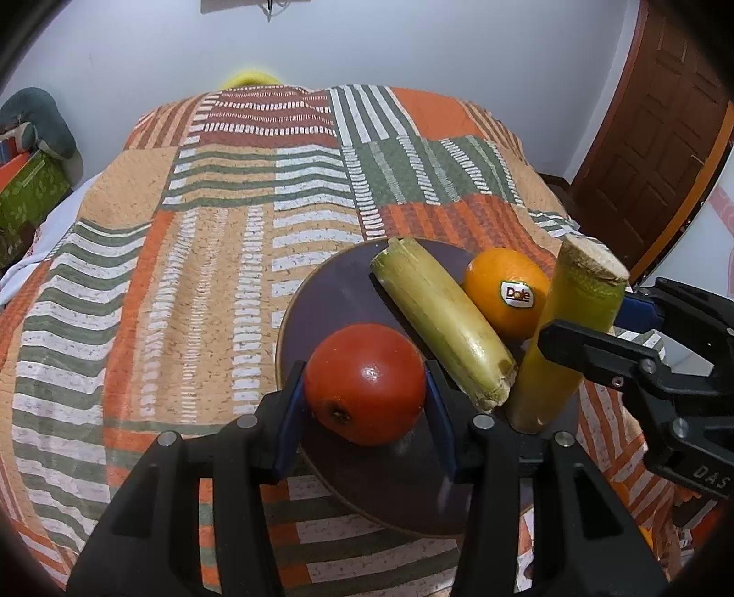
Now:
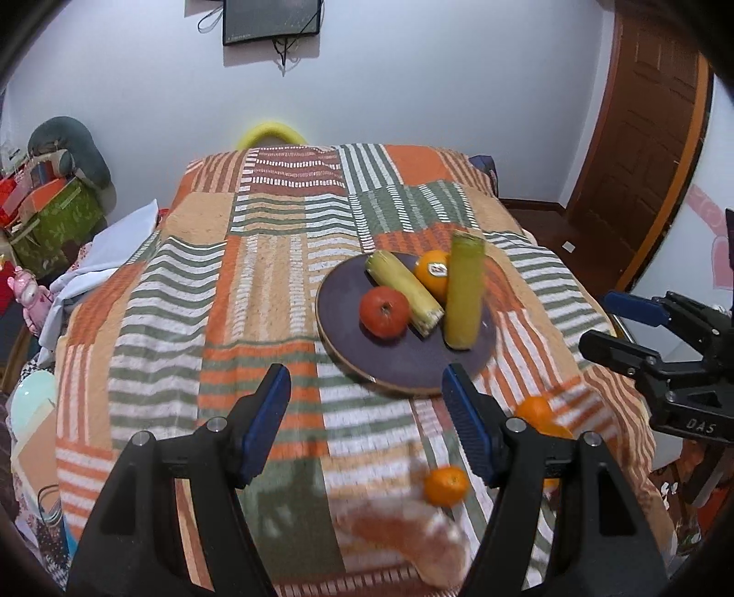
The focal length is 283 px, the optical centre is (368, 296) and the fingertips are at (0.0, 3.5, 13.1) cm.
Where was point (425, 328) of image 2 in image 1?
[487, 405]
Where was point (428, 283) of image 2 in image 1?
[494, 314]
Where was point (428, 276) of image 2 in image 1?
[498, 304]
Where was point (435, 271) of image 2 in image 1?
[512, 297]
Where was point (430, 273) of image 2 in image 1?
[502, 300]
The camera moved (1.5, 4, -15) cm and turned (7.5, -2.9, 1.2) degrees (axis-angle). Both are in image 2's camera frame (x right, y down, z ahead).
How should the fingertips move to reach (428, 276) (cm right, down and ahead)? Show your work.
Same point in image 1: (498, 304)
Lens distortion: small
Corrected for the turn = (498, 304) rotated by (-7.5, 2.9, -1.2) degrees = (518, 339)
Shift in x = 518 - 428 = 90 px
Pixels from centre = 518 - 368 = 150 px
Depth = (focal length · move right - pixels from centre · move ahead) / shift = (283 · 1.5 - 150 · (-15)) / 90 = (424.5 - (-2250)) / 90 = 2674.5 / 90 = 29.7 cm
Right of the camera = (x - centre x) · depth / focal length = (428 - 368) · 29.7 / 283 = 6.3 cm
Down from the camera = (y - centre y) · depth / focal length = (276 - 296) · 29.7 / 283 = -2.1 cm
Offset = (right, down, depth) - fingertips = (6.3, -2.1, 29.7) - (0.0, 3.5, 13.1) = (6.3, -5.6, 16.6) cm
Between the fingers? no
